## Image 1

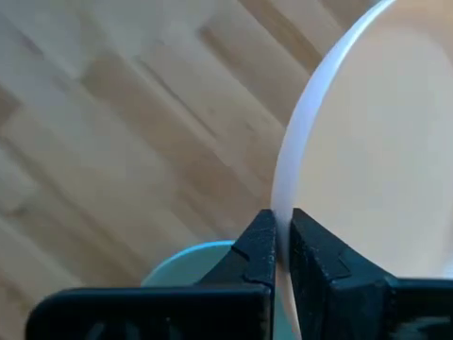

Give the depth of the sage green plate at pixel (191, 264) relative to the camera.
0.264 m
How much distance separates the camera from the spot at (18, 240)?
0.279 m
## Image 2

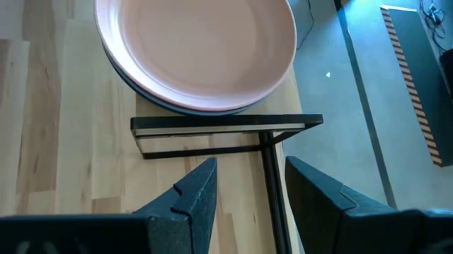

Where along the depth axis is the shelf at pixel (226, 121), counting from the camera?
0.226 m
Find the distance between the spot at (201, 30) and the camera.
0.251 m
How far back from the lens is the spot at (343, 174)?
1.550 m
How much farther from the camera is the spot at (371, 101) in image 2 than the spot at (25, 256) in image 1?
1.533 m
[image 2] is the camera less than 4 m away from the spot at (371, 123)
yes
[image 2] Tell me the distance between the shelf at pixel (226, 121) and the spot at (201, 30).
0.108 m
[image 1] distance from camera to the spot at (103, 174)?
0.267 m
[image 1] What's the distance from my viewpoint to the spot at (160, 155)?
0.262 m
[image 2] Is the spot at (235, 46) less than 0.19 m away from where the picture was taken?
no
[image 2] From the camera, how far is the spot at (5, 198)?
0.297 m
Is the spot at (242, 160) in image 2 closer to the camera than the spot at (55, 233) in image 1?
no
